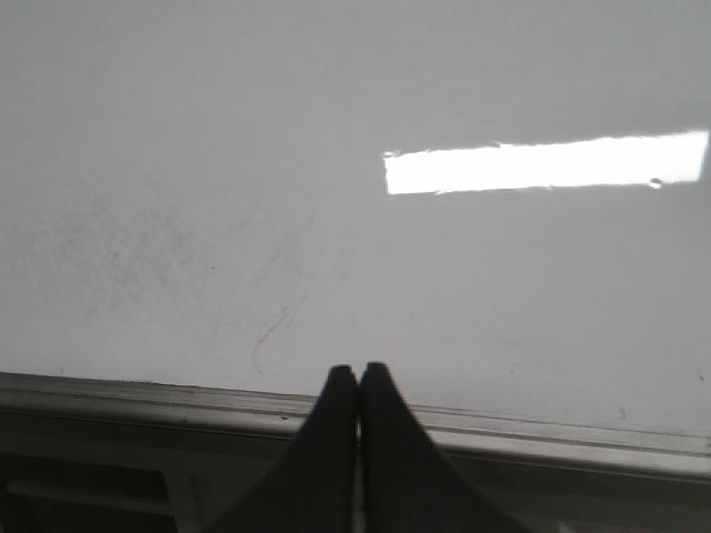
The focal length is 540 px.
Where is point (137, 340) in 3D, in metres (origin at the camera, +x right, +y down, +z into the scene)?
(-0.130, 0.050, 0.318)

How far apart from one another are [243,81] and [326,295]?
16.1cm

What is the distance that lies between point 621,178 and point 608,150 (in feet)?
0.056

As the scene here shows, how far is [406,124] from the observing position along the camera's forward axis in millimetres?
321

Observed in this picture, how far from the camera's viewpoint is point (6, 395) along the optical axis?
322 mm

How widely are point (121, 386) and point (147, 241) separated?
0.088 meters

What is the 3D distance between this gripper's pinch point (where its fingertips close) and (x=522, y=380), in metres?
0.165

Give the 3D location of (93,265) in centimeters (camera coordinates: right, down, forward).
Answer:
(-16.6, 0.7, 34.2)

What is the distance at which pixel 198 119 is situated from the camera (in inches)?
14.16

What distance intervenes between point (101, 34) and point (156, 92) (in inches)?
3.04

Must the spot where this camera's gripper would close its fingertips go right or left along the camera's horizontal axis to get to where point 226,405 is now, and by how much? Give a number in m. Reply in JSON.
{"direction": "left", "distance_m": 0.072}

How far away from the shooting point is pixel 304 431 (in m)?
0.086

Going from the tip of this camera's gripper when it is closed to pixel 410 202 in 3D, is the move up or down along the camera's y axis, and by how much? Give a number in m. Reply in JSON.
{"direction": "up", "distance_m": 0.061}

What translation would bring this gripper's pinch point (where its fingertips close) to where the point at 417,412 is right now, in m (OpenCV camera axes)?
(0.027, 0.045, 0.149)

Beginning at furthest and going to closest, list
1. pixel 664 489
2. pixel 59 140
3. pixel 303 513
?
pixel 59 140 → pixel 664 489 → pixel 303 513

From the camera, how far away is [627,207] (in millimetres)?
276

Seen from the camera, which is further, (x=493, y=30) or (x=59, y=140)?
(x=59, y=140)

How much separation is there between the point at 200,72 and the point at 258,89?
0.047 meters

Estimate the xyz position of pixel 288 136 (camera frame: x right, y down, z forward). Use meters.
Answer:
(-0.045, -0.074, 0.339)

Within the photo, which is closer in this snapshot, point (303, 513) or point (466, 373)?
point (303, 513)

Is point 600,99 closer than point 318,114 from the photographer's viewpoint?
Yes

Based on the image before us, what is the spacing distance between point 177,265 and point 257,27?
17.1cm

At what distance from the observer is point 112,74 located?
38.9 cm

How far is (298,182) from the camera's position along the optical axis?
0.326m

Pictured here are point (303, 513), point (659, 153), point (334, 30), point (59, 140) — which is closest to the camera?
point (303, 513)

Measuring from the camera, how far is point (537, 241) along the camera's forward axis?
281 millimetres

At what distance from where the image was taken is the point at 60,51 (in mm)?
409
